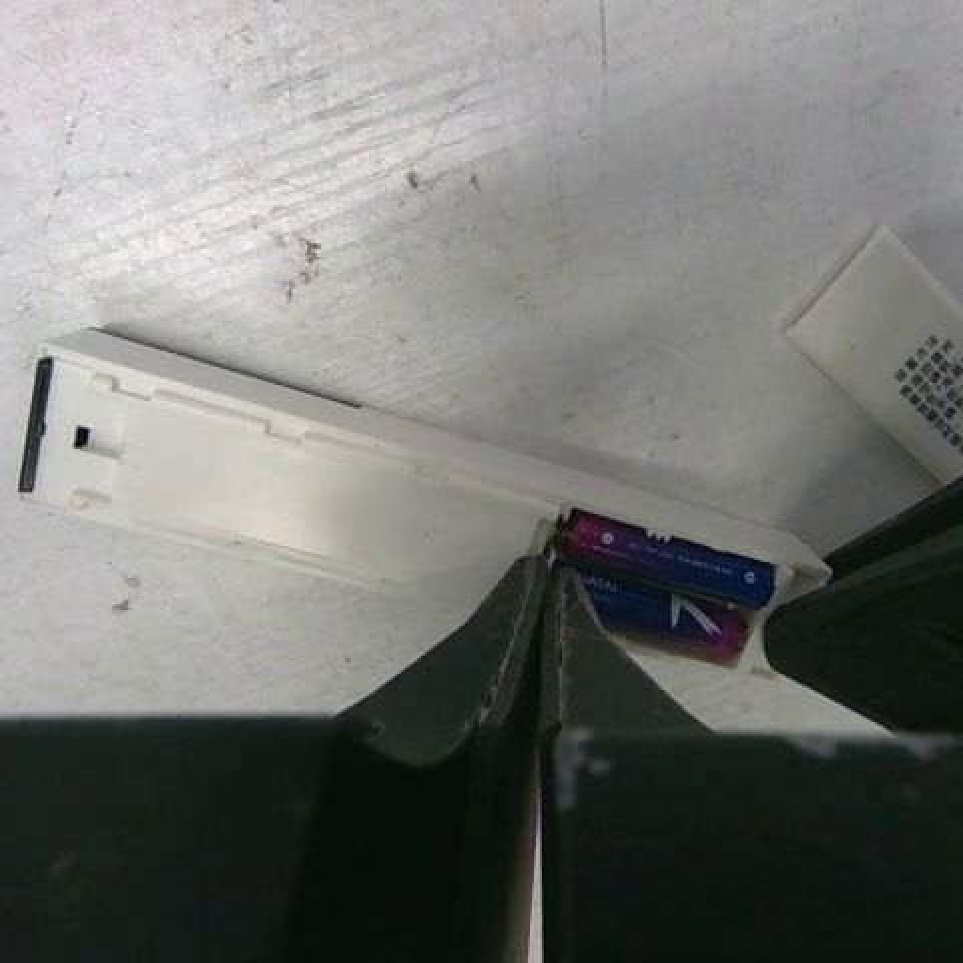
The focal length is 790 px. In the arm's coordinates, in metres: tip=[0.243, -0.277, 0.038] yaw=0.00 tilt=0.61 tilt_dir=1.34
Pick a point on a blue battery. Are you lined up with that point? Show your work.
Blue battery: at (592, 540)
Spot straight below the gripper: (534, 537)
Gap right in the picture ≈ 0.009 m
Gap up in the picture ≈ 0.008 m
Picture right, in the arm's axes = (cos(yaw), sin(yaw)) = (cos(0.00), sin(0.00)) = (1.000, 0.000)
Picture up, in the arm's axes = (-sin(yaw), cos(yaw)) = (0.000, 1.000)
Move = gap right × picture right + gap up × picture up = 0.009 × (1.000, 0.000) + 0.008 × (0.000, 1.000) = (0.009, 0.008) m
Goal = tip + move = (0.243, -0.277) + (0.009, 0.008) = (0.252, -0.269) m
Distance to move = √(0.009² + 0.008²) = 0.012 m
Lined up (within 0.02 m)? 0.012 < 0.02, so yes
